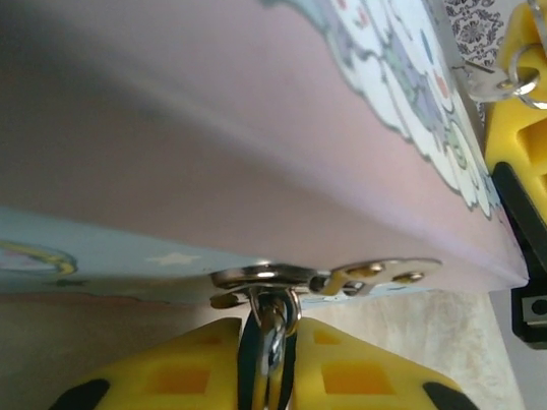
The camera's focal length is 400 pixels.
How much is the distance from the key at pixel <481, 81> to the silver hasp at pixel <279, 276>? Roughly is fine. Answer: 7 centimetres.
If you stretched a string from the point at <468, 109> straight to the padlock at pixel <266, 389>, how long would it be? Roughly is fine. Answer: 9 centimetres.
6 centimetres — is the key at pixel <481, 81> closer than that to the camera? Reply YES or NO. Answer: NO.
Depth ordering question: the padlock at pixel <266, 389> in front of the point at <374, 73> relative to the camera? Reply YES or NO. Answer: NO.
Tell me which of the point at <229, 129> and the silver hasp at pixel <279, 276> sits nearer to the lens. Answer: The point at <229, 129>.
